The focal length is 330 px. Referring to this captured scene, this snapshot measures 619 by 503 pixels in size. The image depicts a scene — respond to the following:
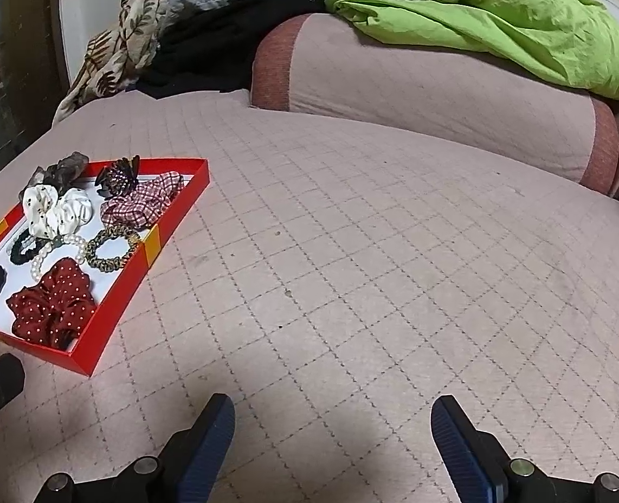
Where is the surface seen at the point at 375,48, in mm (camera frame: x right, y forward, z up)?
(115, 539, 392)

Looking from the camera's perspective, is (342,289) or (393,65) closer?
(342,289)

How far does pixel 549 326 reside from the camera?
9.43 inches

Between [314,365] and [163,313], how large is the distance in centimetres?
12.2

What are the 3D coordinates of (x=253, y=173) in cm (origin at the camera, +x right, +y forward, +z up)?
(-6.8, 39.9, 9.7)

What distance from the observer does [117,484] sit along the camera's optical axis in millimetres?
55

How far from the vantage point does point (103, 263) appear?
0.254 m

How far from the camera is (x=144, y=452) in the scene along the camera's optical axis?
154 millimetres

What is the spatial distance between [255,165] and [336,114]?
0.923 feet

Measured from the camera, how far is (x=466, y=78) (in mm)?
514

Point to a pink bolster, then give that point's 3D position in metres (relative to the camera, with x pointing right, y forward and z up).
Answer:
(436, 94), at (0.226, 0.541, 0.303)

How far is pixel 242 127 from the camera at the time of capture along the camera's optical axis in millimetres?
526

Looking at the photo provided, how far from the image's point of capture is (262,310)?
24.3 centimetres

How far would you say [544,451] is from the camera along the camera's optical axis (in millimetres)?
154

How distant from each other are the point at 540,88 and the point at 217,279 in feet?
2.193

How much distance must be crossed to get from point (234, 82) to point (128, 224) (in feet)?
1.733

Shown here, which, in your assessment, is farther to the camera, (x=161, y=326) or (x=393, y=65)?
(x=393, y=65)

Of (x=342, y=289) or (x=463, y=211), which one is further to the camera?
(x=463, y=211)

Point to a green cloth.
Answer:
[501, 12]
